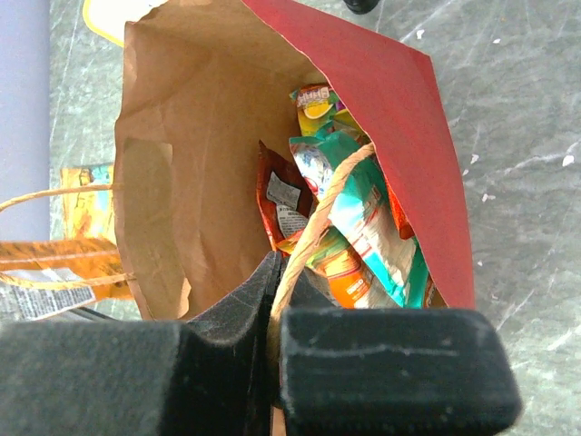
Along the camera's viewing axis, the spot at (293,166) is 15.8 in out.
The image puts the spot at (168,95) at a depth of 11.9 in.
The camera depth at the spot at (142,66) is 10.8 in.
